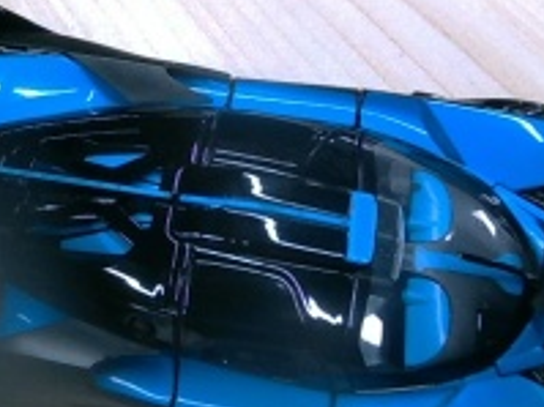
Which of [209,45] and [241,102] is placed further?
[209,45]

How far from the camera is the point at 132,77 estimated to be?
108 millimetres

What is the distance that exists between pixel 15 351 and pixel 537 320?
0.084 metres

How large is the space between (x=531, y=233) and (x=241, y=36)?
80 mm

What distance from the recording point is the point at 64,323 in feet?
0.303

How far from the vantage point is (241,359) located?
0.092m

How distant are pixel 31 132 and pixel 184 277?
1.55 inches

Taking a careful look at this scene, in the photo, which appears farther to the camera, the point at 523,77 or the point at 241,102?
the point at 523,77

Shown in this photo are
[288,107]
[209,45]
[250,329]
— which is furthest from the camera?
[209,45]

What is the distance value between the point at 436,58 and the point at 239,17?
0.050 meters

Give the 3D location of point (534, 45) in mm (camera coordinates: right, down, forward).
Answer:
(65, -40, 151)

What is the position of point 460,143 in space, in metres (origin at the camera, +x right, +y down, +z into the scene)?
(0.034, -0.011, 0.111)

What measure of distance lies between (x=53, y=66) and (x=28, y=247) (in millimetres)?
35

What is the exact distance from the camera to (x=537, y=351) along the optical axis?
100 mm

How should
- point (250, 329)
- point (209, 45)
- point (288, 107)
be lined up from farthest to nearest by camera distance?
point (209, 45) > point (288, 107) > point (250, 329)

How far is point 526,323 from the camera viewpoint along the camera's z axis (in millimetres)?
101

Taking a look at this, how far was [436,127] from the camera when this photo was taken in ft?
0.366

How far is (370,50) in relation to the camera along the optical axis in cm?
14.8

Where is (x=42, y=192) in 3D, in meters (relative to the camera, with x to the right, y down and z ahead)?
(-0.038, -0.002, 0.096)

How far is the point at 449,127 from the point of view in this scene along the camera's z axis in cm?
11.2

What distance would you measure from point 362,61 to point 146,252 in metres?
0.080

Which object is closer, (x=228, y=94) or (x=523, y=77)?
(x=228, y=94)

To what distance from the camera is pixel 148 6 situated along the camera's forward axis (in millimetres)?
149
